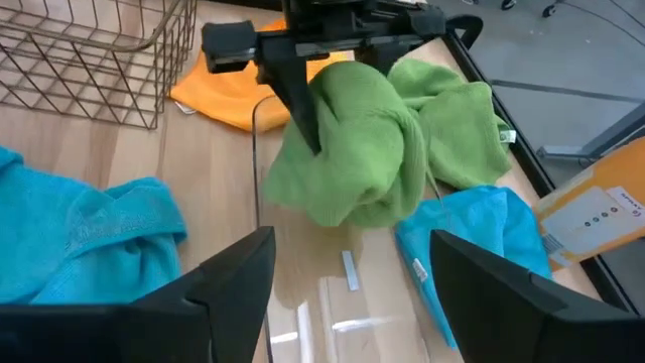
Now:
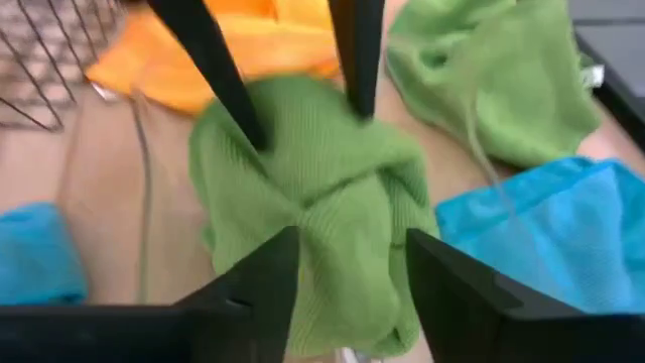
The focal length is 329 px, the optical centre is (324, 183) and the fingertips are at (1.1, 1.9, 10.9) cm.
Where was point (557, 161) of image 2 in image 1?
[478, 186]
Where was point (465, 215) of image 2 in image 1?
[420, 214]
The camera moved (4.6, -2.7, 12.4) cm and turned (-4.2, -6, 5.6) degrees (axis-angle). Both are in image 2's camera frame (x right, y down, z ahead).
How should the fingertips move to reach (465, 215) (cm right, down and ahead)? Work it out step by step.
In image 1: (420, 214)
Lens distortion: small
With the camera's turn undone = (420, 214) rotated by (4.2, 6, -5.6) degrees = (460, 179)
Disparity in y = 179 − 215 = -36 px
Pixels from centre = 179 − 183 = -4 px
Depth = (focal length × move down − pixels from centre × move ahead) / disparity = (329 × (-2.7) − (-4) × 12.4) / (-36) = (-888.3 − (-49.6)) / (-36) = -838.7 / (-36) = 23.3 cm
Right of the camera = (x − centre x) × depth / focal length = (465 − 324) × 23.3 / 329 = 10.0 cm
Down from the camera = (y − centre y) × depth / focal length = (215 − 183) × 23.3 / 329 = 2.3 cm
Offset = (right, down, depth) − fingertips = (10.0, 2.3, 23.3) − (1.1, 1.9, 10.9) = (8.9, 0.4, 12.4) cm
Between the fingers? no
